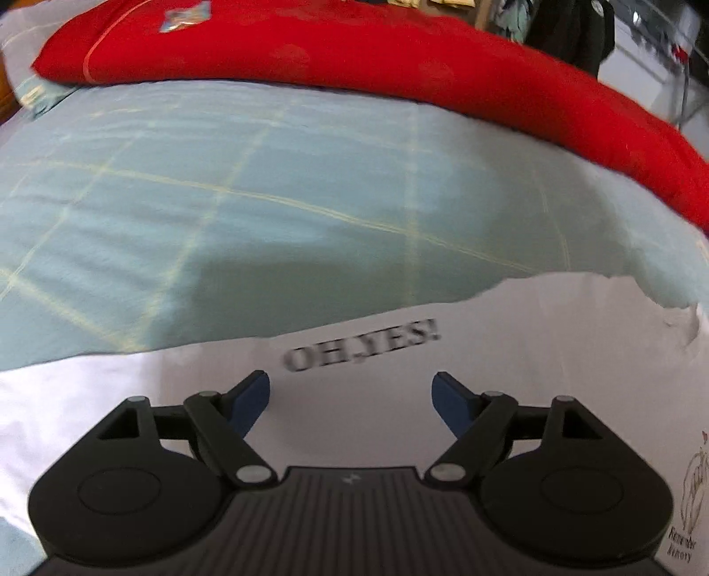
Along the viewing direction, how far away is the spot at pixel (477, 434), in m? around 0.073 m
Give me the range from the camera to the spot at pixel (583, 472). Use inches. around 2.0 in
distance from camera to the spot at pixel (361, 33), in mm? around 341 mm
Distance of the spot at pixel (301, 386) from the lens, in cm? around 16.1 cm
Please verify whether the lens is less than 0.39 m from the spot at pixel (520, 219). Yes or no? yes
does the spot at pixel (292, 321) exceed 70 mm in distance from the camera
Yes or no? yes
